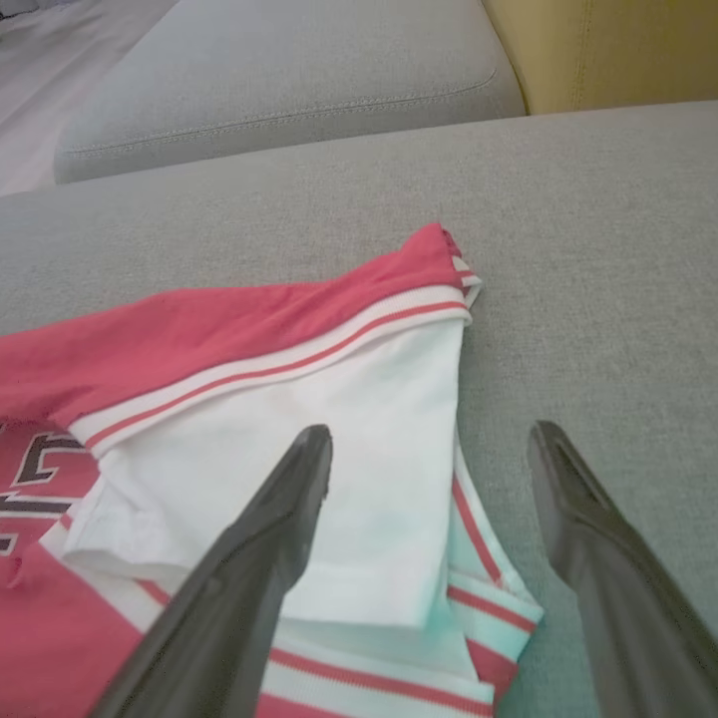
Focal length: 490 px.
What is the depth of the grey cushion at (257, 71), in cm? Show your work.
Real size ≈ 49.7 cm
Edges: (90, 96), (496, 36)
Apparent size = √((496 - 90)² + (96 - 36)²) = 410 px
Distance from the camera = focal length · real size / apparent size = 490 · 49.7 / 410 = 59.4 cm
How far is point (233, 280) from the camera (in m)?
0.255
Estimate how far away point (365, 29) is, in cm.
58.6
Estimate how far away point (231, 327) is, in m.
0.216
